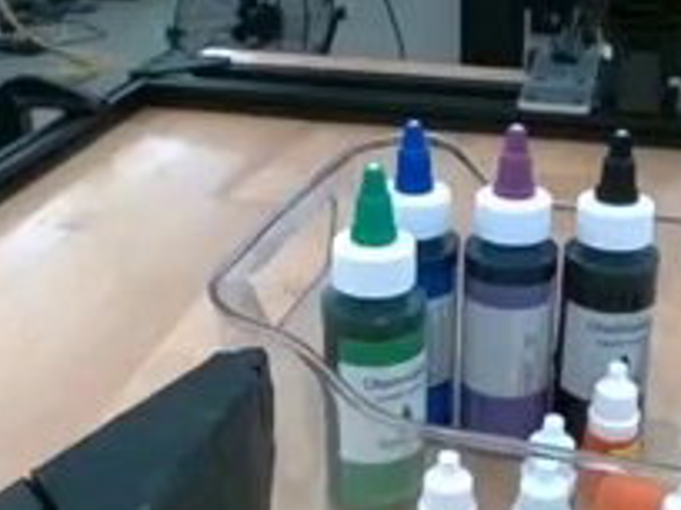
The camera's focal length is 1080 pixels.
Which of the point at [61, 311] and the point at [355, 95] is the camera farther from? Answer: The point at [355, 95] is more distant.
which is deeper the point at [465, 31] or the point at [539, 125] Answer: Farther: the point at [465, 31]
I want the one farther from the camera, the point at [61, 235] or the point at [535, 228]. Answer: I'd go with the point at [61, 235].
